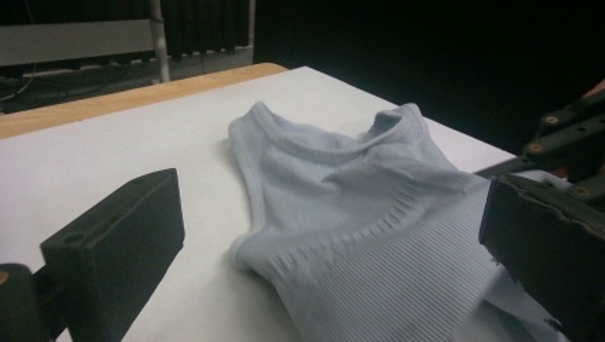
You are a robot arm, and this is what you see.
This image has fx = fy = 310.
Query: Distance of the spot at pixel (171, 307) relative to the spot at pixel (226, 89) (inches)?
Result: 14.0
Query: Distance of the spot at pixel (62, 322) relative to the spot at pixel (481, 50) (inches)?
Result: 35.4
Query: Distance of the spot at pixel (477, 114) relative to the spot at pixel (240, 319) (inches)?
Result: 31.8
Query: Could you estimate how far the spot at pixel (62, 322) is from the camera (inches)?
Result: 2.4
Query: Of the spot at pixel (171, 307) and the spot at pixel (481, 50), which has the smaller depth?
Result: spot at pixel (171, 307)
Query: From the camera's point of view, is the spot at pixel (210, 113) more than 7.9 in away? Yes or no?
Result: yes
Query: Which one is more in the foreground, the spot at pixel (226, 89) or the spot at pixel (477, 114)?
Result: spot at pixel (226, 89)
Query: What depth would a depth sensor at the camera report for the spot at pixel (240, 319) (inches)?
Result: 7.9
